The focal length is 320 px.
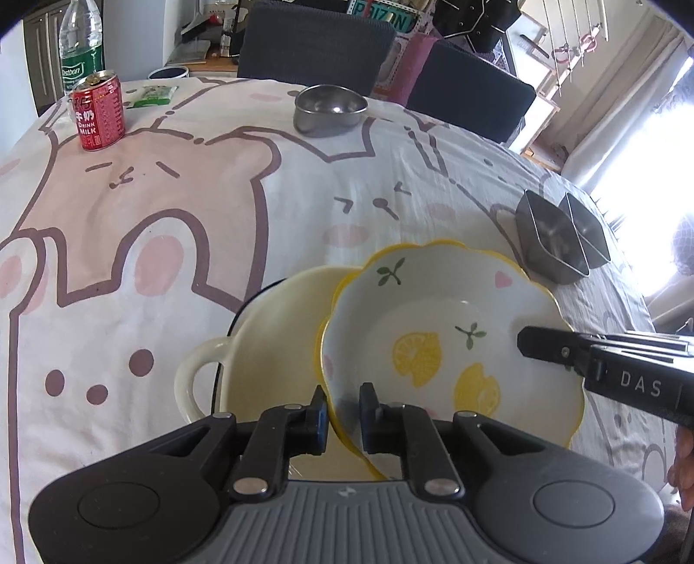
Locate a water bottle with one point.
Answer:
[80, 39]

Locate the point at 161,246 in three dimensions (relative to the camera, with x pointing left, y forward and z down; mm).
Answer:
(162, 248, -63)

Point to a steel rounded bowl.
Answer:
(329,110)

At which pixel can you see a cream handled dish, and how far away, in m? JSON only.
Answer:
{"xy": [260, 342], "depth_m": 0.179}

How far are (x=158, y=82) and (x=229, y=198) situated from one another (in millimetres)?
348

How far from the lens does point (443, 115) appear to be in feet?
2.932

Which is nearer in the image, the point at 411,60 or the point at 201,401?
the point at 201,401

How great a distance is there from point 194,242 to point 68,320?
5.25 inches

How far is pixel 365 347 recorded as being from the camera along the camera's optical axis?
17.4 centimetres

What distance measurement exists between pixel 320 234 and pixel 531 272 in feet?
0.924

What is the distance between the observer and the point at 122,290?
220 mm

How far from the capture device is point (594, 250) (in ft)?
1.302

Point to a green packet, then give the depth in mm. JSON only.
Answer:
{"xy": [152, 95], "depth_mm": 342}

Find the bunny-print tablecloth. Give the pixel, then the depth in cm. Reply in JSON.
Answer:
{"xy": [143, 203], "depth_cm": 26.1}

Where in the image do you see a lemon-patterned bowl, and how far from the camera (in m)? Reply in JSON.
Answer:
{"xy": [433, 313], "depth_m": 0.193}

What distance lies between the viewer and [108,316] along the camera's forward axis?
0.207 metres

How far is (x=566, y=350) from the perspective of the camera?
0.487 feet

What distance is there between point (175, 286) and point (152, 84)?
425 millimetres

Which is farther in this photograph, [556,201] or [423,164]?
[556,201]

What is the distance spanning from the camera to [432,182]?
15.72 inches

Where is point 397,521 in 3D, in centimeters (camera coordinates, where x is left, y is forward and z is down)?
(-1.0, 5.1, 3.8)

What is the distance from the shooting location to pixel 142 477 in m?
0.057

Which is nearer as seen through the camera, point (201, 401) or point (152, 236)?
point (201, 401)
